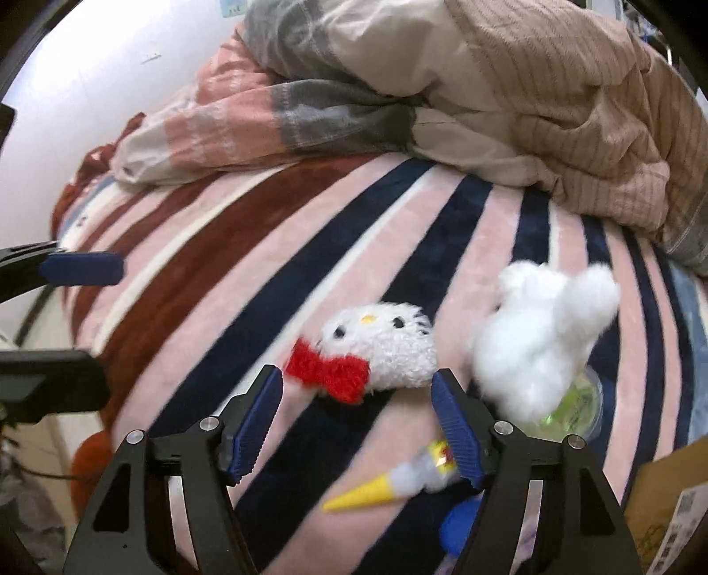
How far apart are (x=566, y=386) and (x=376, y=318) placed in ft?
0.30

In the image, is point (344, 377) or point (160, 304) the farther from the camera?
point (160, 304)

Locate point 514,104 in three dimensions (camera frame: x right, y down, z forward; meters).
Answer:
(0.157, -0.191, 0.177)

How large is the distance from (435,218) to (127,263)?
29.7 centimetres

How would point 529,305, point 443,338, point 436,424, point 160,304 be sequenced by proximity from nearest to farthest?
point 529,305 < point 436,424 < point 443,338 < point 160,304

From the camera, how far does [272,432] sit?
12.2 centimetres

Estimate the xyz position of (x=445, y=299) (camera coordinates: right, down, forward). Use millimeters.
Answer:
(56, -1, 160)

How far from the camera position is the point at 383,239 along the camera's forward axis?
0.19 m

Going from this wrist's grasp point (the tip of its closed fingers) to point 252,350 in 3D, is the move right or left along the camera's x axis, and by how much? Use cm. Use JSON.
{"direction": "left", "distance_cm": 5.9}

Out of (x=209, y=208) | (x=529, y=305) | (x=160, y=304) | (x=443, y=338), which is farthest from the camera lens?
(x=209, y=208)

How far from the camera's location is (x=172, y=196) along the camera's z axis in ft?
0.91

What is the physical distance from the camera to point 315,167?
0.863 ft

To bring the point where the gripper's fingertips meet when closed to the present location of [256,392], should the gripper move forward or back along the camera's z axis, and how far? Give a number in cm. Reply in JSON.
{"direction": "back", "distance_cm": 3.7}

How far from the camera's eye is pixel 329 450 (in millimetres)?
116

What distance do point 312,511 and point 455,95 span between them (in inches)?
13.46

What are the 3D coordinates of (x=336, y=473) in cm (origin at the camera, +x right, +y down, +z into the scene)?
(-0.8, 8.1, 10.9)

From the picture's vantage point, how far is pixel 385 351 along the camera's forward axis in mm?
114

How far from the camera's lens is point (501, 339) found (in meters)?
0.10

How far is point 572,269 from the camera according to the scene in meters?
0.17

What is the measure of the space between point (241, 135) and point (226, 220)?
111 millimetres

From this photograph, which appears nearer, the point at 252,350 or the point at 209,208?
the point at 252,350

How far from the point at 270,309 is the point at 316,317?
30 mm

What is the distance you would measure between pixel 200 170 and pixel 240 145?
0.07 meters

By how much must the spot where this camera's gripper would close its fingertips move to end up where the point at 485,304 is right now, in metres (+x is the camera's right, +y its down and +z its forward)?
(0.081, -0.035, 0.026)

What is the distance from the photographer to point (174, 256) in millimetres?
200

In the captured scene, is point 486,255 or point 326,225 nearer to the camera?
point 486,255

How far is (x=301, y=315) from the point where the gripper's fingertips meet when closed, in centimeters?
5.2
